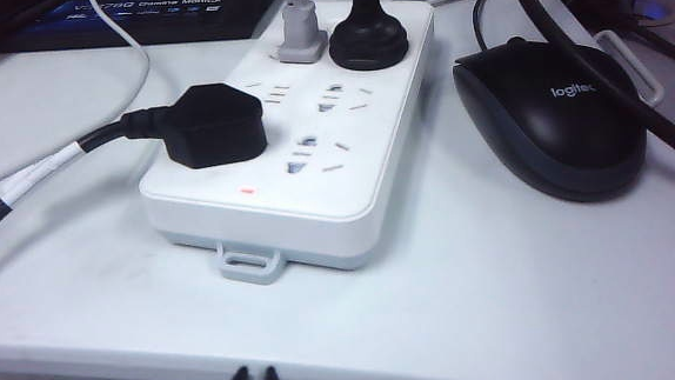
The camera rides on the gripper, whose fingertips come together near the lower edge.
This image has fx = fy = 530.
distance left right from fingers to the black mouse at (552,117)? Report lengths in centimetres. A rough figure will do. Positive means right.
+10
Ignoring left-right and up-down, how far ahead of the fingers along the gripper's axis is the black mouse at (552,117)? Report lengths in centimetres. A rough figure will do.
13
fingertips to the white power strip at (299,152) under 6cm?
no
